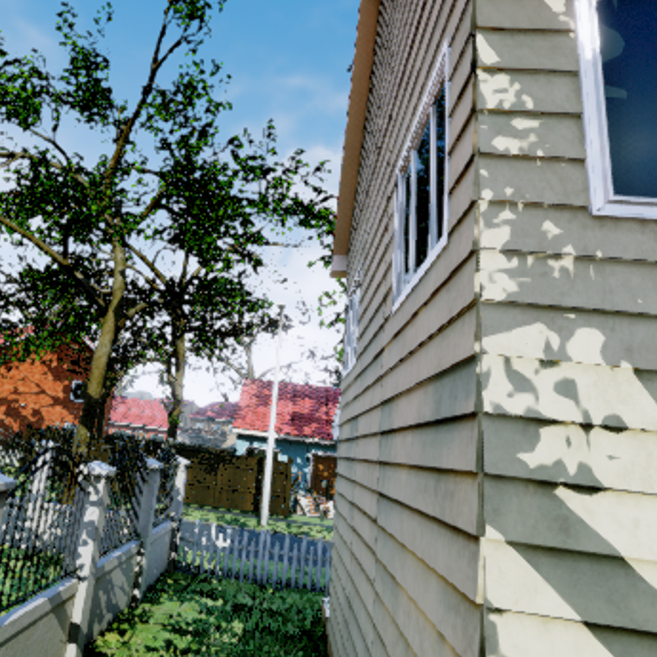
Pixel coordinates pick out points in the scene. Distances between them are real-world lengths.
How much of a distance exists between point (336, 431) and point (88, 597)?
208 inches

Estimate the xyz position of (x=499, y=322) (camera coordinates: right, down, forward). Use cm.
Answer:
(75, -5, 298)

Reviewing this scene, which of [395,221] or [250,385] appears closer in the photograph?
[395,221]

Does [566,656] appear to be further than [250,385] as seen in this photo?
No

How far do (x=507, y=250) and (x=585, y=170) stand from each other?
58 centimetres

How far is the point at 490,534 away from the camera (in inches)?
110

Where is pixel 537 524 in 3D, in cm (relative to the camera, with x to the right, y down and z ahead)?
(82, 77, 283)

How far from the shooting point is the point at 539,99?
320cm

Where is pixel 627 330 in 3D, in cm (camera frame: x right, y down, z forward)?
(129, -3, 301)

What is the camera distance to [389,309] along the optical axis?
570 cm

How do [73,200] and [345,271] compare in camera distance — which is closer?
[345,271]

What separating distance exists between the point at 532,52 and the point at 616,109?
0.50m

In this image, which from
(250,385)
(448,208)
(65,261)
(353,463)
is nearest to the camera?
(448,208)

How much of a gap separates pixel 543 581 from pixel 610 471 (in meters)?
0.53

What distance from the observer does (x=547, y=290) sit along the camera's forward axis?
9.89 feet

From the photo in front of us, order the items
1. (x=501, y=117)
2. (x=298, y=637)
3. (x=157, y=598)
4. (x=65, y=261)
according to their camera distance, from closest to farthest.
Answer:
(x=501, y=117) → (x=298, y=637) → (x=157, y=598) → (x=65, y=261)

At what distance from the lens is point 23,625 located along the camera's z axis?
20.2 feet

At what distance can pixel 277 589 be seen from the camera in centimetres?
1471

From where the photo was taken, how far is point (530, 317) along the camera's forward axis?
9.83 feet

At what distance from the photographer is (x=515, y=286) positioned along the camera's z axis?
3009mm

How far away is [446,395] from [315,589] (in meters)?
12.2

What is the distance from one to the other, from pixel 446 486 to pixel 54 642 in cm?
604

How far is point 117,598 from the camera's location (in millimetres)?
9915
